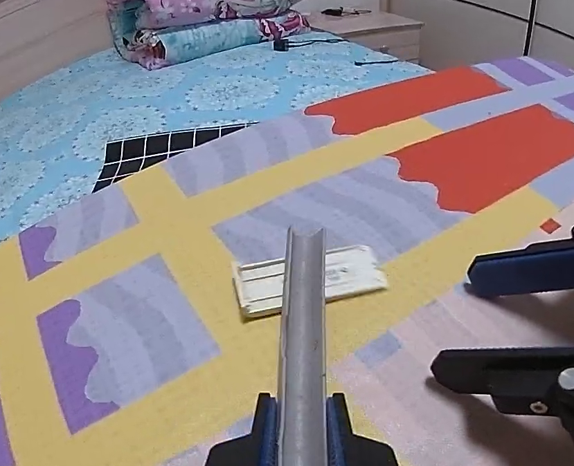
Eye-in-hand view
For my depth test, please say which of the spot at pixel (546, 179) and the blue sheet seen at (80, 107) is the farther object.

blue sheet seen at (80, 107)

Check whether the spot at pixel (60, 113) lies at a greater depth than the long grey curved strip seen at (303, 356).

yep

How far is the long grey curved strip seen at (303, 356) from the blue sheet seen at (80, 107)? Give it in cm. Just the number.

117.2

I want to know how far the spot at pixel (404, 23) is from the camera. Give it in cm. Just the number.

174.8

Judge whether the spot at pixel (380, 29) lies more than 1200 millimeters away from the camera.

yep

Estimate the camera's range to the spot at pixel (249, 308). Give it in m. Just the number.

0.156

